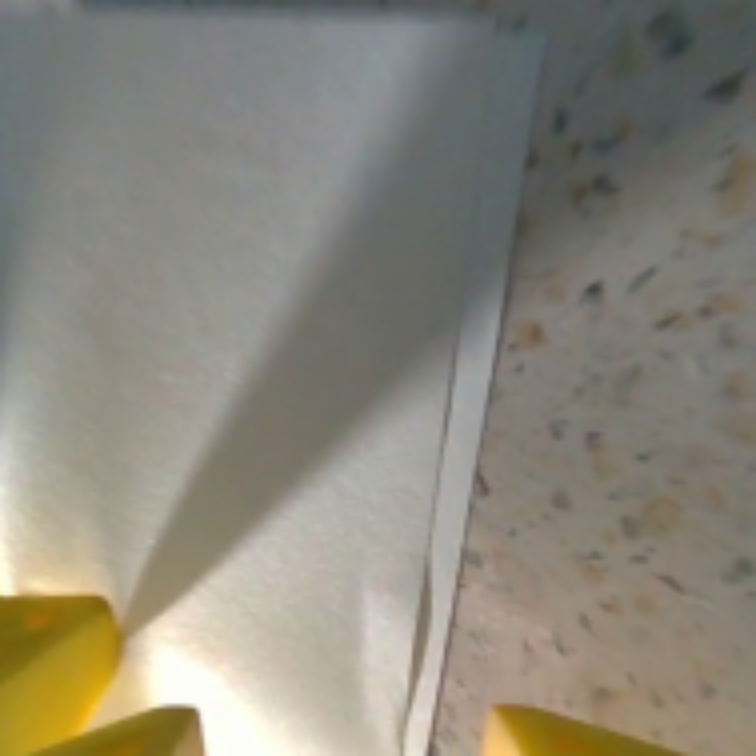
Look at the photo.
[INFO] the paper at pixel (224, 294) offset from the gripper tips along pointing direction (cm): 4.8
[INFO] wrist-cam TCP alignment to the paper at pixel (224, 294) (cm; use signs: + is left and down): +1.7, -4.0
